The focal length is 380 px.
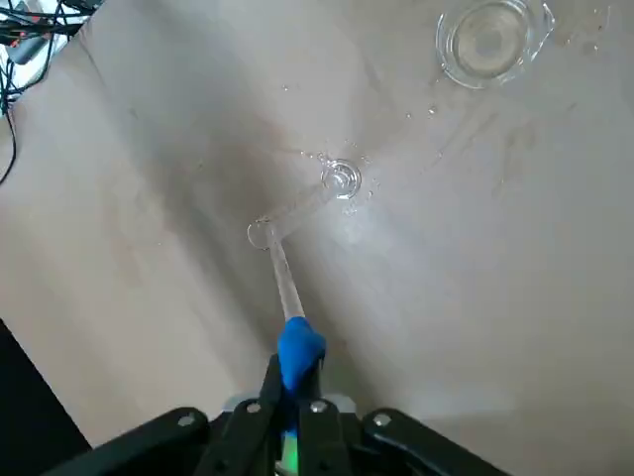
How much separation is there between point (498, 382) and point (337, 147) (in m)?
0.44

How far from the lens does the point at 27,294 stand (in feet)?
3.38

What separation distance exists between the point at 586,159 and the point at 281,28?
424mm

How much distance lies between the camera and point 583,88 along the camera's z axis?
425 millimetres

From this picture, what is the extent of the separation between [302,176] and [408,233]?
18.3cm

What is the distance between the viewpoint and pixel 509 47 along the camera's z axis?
43.6 cm

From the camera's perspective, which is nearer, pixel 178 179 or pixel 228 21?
pixel 228 21

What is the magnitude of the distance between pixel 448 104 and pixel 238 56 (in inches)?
12.23

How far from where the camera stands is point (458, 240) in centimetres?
54.0

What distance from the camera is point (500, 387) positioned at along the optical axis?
0.59 m

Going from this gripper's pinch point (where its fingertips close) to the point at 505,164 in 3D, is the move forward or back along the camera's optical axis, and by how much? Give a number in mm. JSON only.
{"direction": "forward", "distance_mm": 327}

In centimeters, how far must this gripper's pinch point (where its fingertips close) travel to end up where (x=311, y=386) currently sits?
3.3

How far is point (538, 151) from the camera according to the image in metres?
0.46

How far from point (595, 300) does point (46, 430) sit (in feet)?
4.83

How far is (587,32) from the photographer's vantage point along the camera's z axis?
0.41 m

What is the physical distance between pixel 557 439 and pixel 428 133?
20.14 inches

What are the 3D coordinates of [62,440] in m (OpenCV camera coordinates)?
(-0.806, 0.634, 1.202)

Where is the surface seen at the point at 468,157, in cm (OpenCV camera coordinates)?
(19.4, -10.7, 49.6)

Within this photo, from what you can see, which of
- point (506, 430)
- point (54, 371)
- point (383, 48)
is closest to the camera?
point (383, 48)

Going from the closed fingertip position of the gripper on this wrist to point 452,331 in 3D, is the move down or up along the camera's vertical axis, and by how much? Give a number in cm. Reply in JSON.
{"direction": "down", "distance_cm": 8.8}

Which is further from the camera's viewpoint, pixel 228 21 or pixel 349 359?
pixel 349 359

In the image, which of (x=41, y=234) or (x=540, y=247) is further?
(x=41, y=234)

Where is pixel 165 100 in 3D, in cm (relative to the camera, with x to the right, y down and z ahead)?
(-25.5, -23.3, 63.9)

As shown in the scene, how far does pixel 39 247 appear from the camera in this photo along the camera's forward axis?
93.1cm

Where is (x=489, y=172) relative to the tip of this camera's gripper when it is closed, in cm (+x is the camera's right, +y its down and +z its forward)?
(23.0, -14.2, 33.7)

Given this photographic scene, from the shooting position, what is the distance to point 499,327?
22.12 inches

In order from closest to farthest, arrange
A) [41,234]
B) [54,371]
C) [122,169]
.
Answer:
1. [122,169]
2. [41,234]
3. [54,371]
